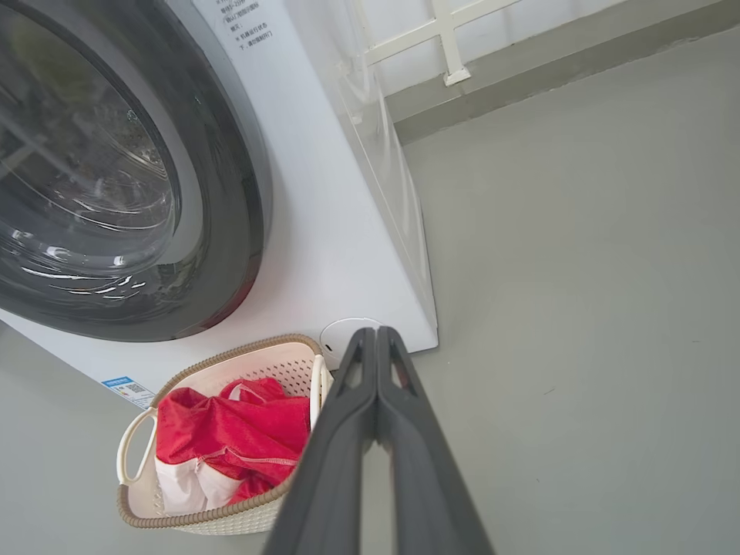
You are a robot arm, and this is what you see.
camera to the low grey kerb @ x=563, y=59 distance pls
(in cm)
86.0 centimeters.
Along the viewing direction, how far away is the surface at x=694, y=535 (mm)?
292 millimeters.
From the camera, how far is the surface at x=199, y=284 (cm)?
40.1 centimeters.
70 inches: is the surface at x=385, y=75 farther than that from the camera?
Nope.
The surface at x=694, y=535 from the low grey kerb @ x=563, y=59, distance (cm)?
93.0 centimeters.
